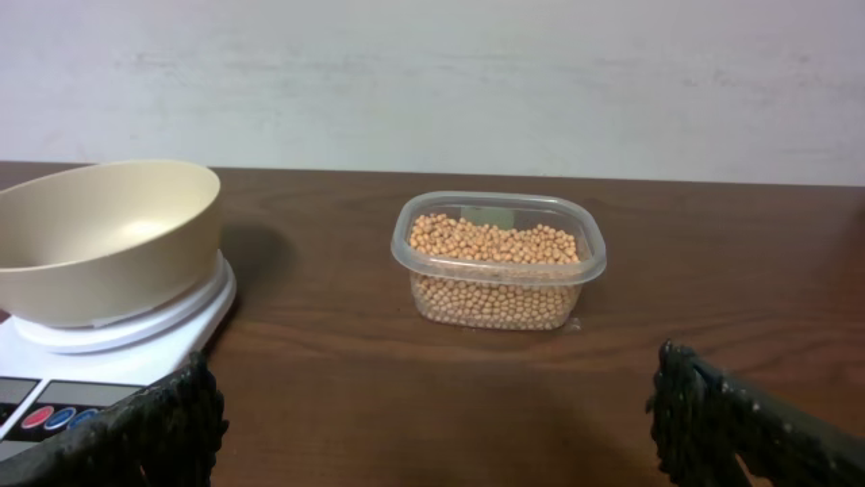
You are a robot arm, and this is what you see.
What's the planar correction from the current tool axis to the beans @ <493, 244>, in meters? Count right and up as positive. (0.052, -0.080)
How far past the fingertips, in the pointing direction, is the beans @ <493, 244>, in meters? 0.255
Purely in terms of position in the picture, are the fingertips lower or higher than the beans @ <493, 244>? Lower.
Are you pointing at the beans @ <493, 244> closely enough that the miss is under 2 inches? Nope.
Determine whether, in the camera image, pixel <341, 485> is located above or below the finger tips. Below.
